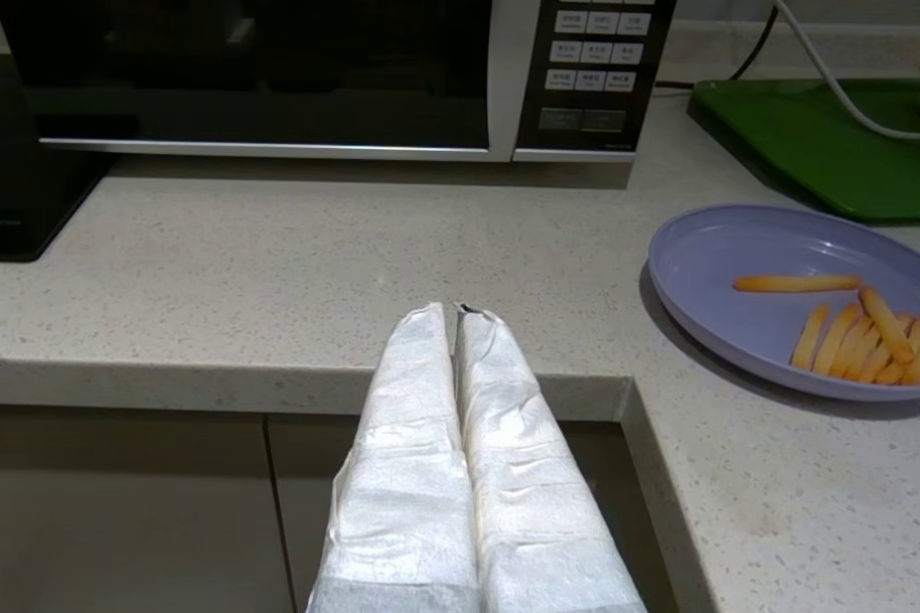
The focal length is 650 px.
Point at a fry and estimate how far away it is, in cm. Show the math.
Pixel: (771, 284)
Opposite edges: (734, 283), (860, 283)
Size in pixels = 860 - 734 = 126 px
Actual size: about 9.0 cm
Depth = focal length * actual size / size in pixels = 650 * 9.0 / 126 = 46.4 cm
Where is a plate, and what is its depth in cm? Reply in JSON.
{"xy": [727, 242], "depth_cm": 46.7}
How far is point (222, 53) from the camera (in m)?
0.47
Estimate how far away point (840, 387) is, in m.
0.34
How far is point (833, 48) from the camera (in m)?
0.81
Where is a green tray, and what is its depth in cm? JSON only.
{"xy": [883, 181], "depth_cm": 55.9}
